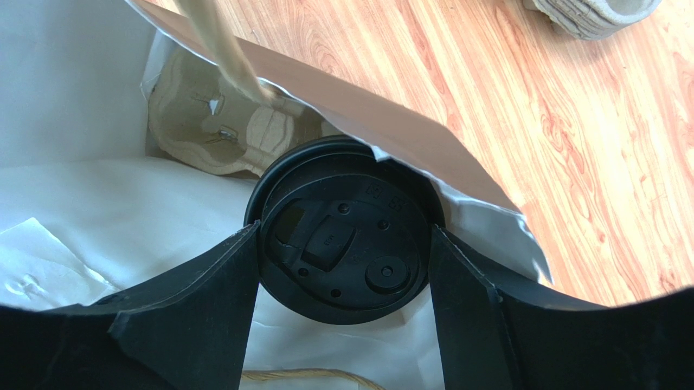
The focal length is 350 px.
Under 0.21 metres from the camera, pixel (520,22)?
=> no
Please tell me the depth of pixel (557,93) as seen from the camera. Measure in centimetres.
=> Its depth is about 38.0 centimetres.
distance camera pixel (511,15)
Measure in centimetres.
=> I'd say 36.7 centimetres.
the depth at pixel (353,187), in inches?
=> It's 5.3 inches away.
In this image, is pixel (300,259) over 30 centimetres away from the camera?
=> no
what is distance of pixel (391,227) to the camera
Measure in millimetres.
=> I'd estimate 140 millimetres.
